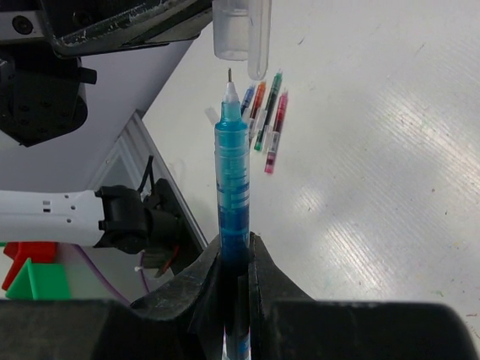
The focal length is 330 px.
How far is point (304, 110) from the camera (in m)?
0.45
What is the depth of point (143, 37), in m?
0.12
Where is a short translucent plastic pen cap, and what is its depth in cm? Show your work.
Pixel: (240, 20)
Edges: (214, 40), (268, 40)
Size in pixels = 268 - 214 = 54 px
Real size ≈ 1.4 cm
Distance = focal length × real size / size in pixels = 330 × 1.4 / 54 = 8.6 cm
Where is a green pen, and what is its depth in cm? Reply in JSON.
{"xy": [272, 97], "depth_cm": 48.6}
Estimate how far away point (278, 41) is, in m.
0.50
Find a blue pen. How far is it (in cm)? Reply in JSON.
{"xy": [231, 130], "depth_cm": 8.9}
